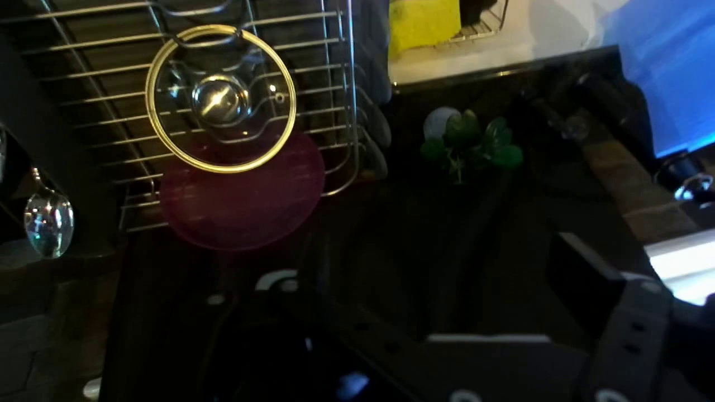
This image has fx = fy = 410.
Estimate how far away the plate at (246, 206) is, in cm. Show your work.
Actual size ≈ 18.0 cm
Opposite edges: (165, 219), (324, 177)
Size in pixels = √((324 - 165)² + (219 - 177)²) = 164 px
Distance from the camera = focal length · actual size / size in pixels = 410 · 18.0 / 164 = 45.0 cm
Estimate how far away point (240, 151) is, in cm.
48.2
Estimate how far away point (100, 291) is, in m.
0.585
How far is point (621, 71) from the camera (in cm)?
58.9
